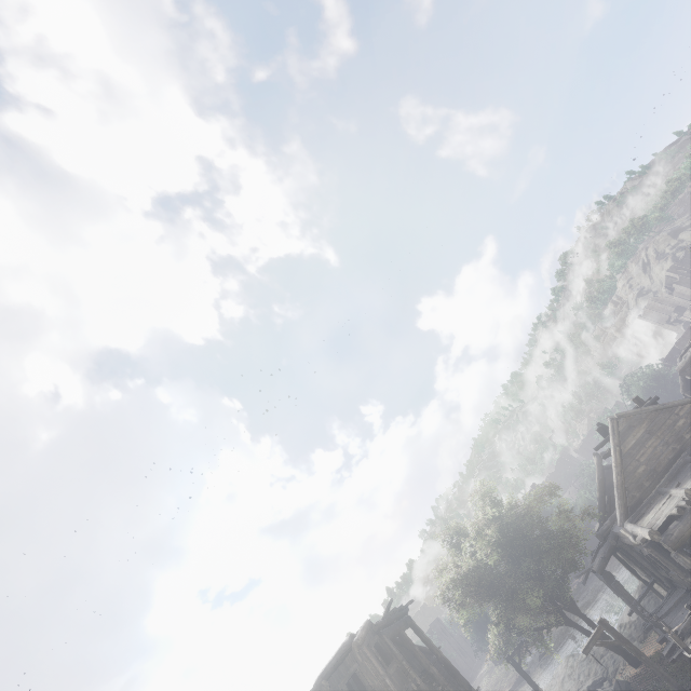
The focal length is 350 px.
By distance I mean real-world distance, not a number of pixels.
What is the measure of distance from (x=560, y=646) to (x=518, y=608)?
3529 cm

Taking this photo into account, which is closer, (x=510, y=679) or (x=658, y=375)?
(x=510, y=679)

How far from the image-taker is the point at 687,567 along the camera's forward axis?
1295 cm

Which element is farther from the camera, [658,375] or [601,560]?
[658,375]

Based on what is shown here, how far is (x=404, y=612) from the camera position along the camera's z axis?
2094 cm

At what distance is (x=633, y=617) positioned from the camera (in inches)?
1052

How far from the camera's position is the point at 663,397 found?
57.9m

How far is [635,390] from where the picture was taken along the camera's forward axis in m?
61.2

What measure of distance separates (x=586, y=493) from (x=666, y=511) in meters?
52.2

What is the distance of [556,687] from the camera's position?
29.8 metres

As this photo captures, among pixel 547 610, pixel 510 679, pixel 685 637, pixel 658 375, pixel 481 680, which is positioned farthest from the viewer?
pixel 481 680

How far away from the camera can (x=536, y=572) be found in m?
24.7

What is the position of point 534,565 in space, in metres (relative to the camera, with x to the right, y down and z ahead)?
(13.23, 15.34, 24.12)

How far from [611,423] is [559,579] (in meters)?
12.8

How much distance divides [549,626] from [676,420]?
630 inches

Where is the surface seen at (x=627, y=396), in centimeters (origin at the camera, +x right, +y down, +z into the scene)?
(5102, 927, 6244)

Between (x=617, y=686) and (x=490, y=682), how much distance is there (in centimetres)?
5106

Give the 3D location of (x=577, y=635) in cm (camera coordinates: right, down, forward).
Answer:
(2951, 3694, 4403)

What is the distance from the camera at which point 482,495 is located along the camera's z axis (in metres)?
26.3

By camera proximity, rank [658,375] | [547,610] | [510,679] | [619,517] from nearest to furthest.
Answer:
[619,517] < [547,610] < [510,679] < [658,375]

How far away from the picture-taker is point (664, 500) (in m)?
14.9

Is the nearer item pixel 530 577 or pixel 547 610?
pixel 547 610

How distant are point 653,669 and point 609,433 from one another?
9841 mm
